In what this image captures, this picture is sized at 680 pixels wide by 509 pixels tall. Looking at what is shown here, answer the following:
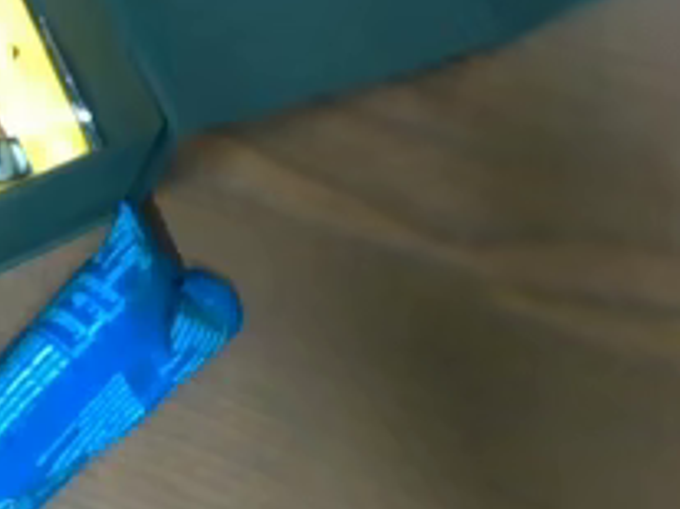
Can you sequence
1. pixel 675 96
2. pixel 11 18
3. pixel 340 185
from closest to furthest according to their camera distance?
pixel 11 18, pixel 340 185, pixel 675 96

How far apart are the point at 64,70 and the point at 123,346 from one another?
94 millimetres

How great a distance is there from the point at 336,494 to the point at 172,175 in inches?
4.78

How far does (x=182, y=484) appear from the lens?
1.146 feet

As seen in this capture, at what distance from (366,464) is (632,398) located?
10.1 cm

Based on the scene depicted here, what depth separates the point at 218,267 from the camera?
14.62 inches

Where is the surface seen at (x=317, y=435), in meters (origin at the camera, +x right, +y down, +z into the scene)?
(-0.009, 0.061, 0.369)

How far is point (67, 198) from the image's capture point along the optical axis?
30.9 centimetres

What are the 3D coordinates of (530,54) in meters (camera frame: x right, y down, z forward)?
(0.069, -0.076, 0.434)

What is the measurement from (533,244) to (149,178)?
0.150 metres

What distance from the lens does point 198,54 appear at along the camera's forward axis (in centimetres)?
38.6

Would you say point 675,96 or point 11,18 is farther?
point 675,96

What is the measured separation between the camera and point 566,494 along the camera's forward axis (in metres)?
0.393

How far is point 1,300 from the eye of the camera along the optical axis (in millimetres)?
341

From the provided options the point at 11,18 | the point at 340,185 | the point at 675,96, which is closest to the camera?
the point at 11,18

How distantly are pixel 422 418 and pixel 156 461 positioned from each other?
9.3 centimetres

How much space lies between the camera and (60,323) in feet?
0.999

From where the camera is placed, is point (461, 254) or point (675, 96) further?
point (675, 96)

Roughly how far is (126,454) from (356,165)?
0.134 m

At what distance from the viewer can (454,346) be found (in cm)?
39.3

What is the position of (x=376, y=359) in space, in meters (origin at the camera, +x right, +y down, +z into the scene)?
(0.010, 0.036, 0.383)

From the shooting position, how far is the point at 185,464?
0.351 m
